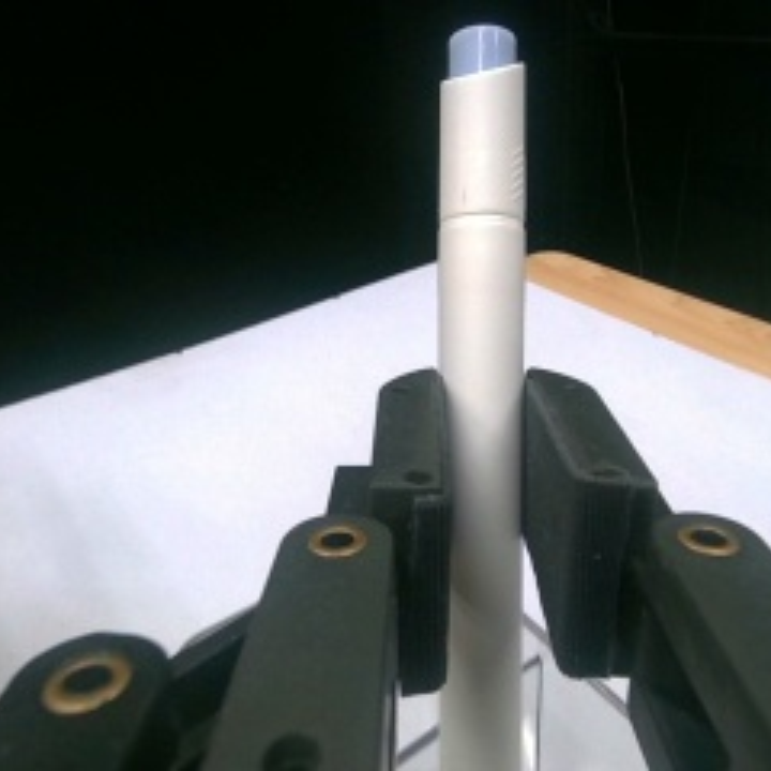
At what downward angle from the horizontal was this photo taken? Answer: 31 degrees.
